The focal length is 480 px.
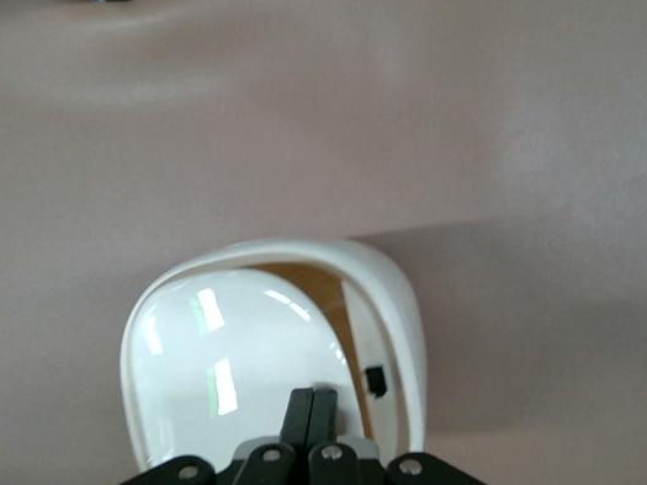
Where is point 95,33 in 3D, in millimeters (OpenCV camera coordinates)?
(-178, -163, 377)

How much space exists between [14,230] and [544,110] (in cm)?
42.2

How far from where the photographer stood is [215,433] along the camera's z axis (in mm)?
181

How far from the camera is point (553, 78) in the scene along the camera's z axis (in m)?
0.296

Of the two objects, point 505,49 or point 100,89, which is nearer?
point 505,49

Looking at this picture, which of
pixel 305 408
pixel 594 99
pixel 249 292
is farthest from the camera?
pixel 594 99

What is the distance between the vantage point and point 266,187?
0.349 meters

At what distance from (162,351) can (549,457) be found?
10.38 inches

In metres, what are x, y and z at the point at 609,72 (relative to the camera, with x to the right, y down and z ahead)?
(0.180, -0.108, 0.287)

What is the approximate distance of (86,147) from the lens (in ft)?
1.264

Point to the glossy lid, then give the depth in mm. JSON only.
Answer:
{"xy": [226, 368], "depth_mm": 181}

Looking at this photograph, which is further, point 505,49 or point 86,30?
point 86,30

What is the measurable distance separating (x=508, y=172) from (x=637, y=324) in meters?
0.126

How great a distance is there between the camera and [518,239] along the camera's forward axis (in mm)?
306

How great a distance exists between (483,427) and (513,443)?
2.2 centimetres

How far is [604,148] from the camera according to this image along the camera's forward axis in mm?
290

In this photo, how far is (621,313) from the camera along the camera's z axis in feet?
0.956

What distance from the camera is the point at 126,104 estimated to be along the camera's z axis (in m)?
0.374
